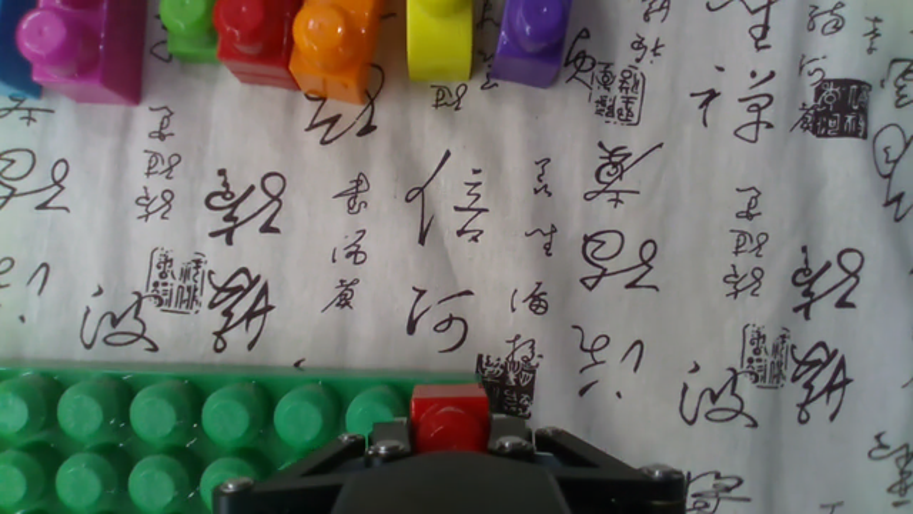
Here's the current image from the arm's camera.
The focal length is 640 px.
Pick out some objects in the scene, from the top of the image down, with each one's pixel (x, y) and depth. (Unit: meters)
yellow toy block: [438, 32]; 0.299 m
orange toy block: [335, 40]; 0.277 m
purple toy block: [82, 50]; 0.281 m
purple toy block: [529, 50]; 0.293 m
blue toy block: [14, 69]; 0.302 m
green studded baseplate: [82, 439]; 0.285 m

